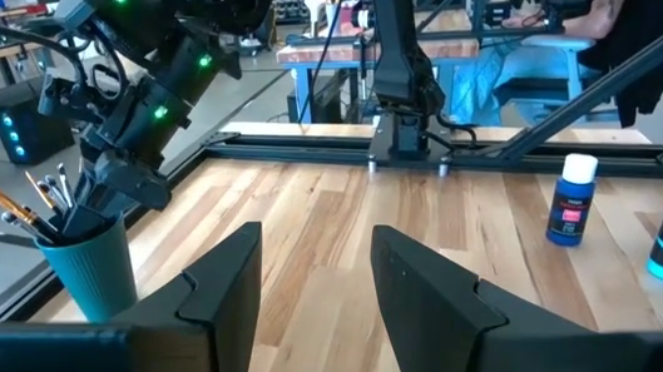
Q1. Suppose the camera were aimed squarely at the blue bottle at (573,196). Which way, right or left, should it pan to center the teal cup?
A1. left

Q2. To hide the teal cup, which half of the photo should you cover, the right or left?
A2. left

Q3. Which side border of the image, right or left, has less space between it and the blue bottle at (573,196)?
A3. right

